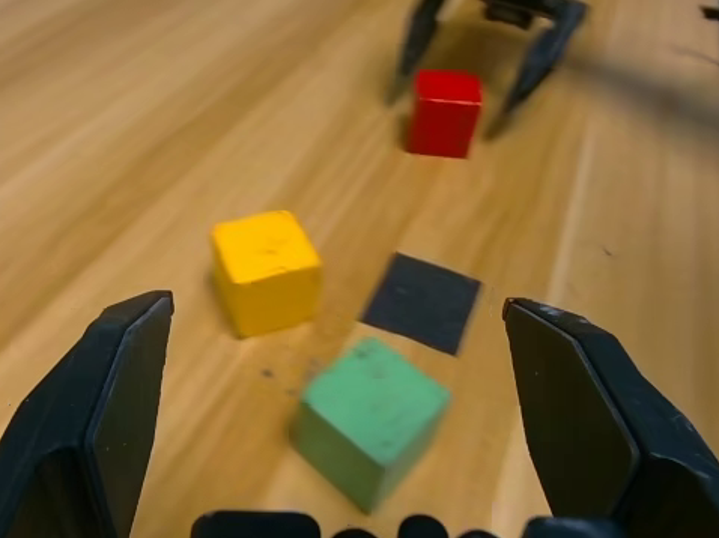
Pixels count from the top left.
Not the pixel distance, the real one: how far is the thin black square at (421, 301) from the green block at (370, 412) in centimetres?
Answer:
10.4 centimetres.
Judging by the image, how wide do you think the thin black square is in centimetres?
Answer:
4.6 centimetres.
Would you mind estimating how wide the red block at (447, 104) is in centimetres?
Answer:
3.9 centimetres.
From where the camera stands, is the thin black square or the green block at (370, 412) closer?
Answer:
The green block.
